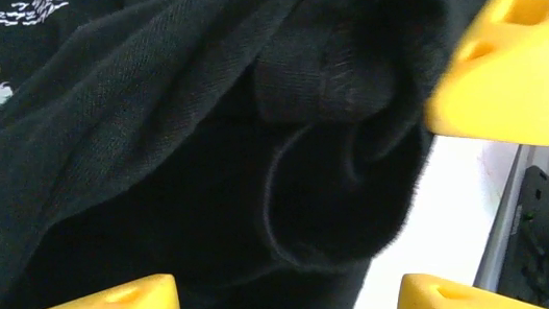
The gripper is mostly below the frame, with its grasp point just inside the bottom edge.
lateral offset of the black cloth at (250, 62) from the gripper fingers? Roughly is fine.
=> 8 mm left, approximately.
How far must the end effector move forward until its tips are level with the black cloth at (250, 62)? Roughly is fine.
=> Still 13 mm.
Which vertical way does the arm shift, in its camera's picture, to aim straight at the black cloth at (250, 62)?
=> Up, in its own frame.
